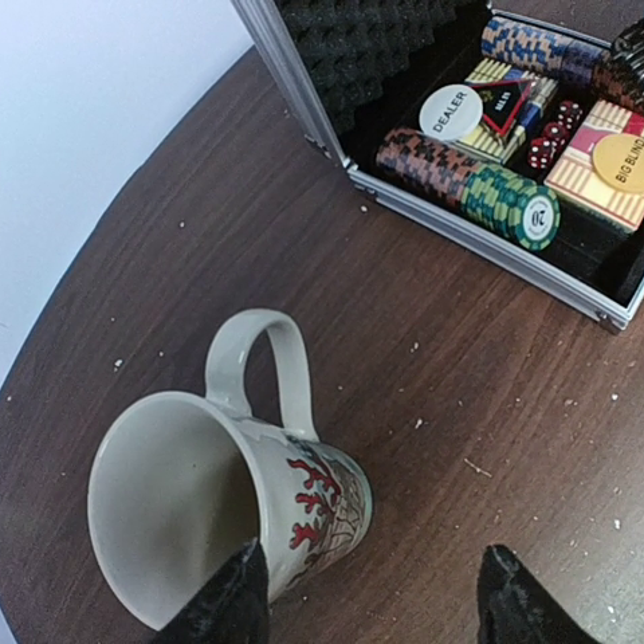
Q: The case located at (357, 66) doesn't move. Which way, right or left, does the white patterned mug located at (192, 476) need to travel in the image to reach it?
A: right
Q: In image coordinates, must the case located at (357, 66) move up or down to reach the white patterned mug located at (192, 476)?
A: down
